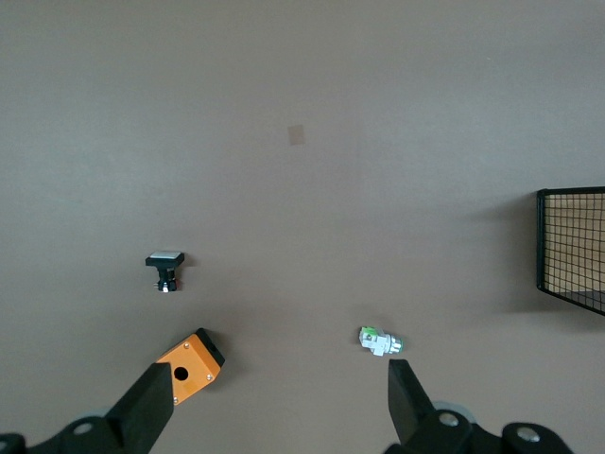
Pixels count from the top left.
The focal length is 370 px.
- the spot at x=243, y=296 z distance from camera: 58.7 centimeters.
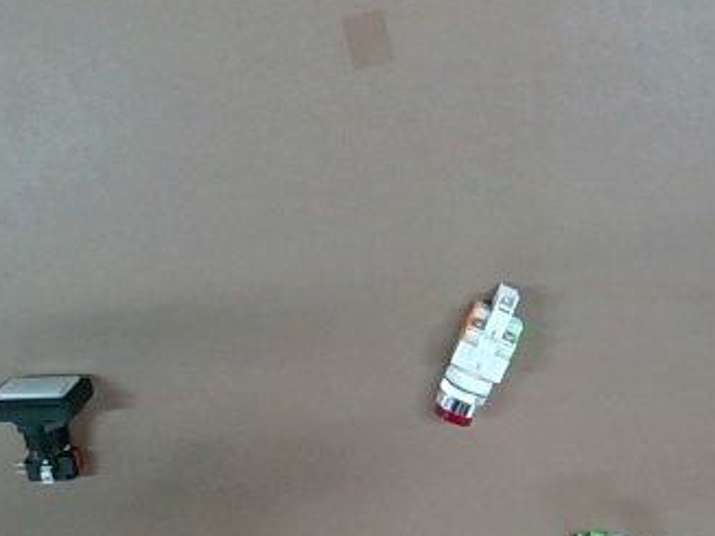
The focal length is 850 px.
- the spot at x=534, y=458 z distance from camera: 50.2 centimeters.
